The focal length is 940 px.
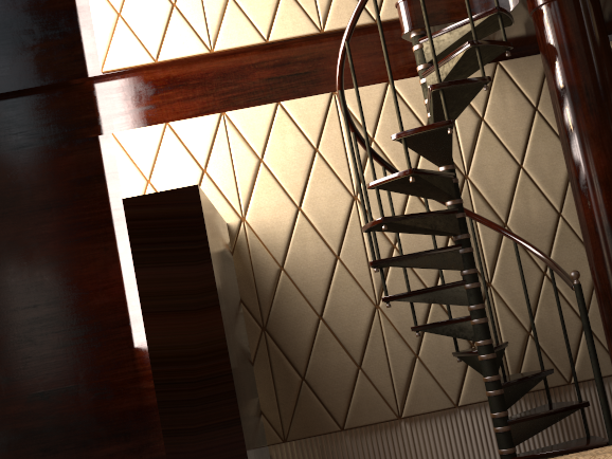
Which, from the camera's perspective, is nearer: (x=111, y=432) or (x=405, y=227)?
(x=405, y=227)

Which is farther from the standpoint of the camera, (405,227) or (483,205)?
(483,205)

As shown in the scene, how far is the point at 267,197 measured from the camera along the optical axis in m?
4.98

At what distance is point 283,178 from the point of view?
499 cm

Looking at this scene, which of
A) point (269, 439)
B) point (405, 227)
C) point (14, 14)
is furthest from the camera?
point (14, 14)

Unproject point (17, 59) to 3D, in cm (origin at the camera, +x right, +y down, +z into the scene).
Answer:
(-155, -91, 511)

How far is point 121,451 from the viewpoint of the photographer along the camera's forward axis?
4854mm

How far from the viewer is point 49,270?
497 cm

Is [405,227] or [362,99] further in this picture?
[362,99]

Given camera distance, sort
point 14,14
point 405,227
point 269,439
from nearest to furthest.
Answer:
point 405,227 → point 269,439 → point 14,14

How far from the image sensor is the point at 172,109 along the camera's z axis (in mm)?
5142

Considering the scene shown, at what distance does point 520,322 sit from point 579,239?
547mm

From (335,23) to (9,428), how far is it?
2727 millimetres

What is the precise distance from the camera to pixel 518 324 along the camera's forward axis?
192 inches

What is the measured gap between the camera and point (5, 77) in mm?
5101

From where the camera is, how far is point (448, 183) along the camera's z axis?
14.2 feet

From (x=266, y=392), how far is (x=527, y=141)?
6.33 feet

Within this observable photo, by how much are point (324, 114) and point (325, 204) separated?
1.60 feet

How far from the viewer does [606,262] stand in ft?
13.2

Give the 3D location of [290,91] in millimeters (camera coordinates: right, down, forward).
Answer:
(-83, -757, 5147)

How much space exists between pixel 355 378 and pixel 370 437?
0.31m

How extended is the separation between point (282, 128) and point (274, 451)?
5.55 ft

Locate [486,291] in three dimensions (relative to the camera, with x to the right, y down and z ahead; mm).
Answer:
(921, 316, 4756)
